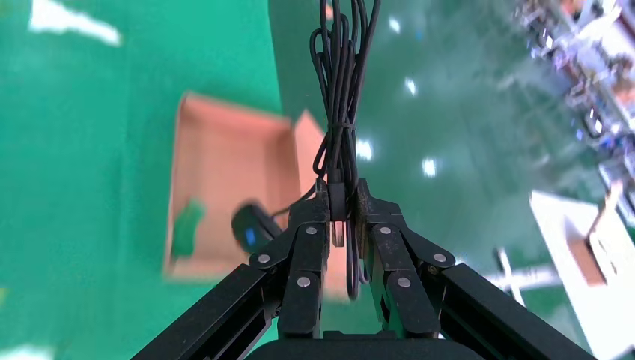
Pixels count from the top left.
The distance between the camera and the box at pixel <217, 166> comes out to 461 millimetres.
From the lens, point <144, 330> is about 339 millimetres away.
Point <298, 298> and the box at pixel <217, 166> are 406 millimetres apart.
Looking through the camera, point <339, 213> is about 150 millimetres away.
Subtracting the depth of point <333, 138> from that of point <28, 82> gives 218 millimetres.
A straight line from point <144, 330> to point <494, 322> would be 365 millimetres long.
